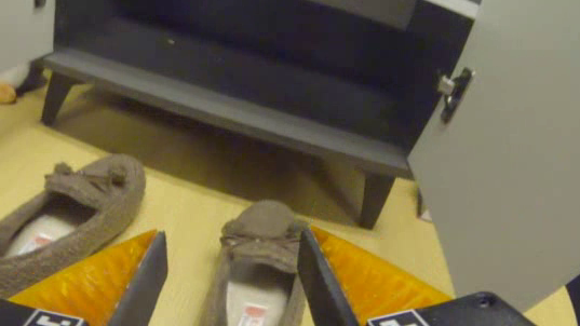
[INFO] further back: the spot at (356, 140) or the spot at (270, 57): spot at (270, 57)
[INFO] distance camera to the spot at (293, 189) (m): 0.463
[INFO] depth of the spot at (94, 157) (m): 0.385
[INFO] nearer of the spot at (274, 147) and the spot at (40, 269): spot at (40, 269)
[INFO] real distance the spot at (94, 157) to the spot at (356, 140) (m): 0.319
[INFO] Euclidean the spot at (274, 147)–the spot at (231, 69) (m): 0.151
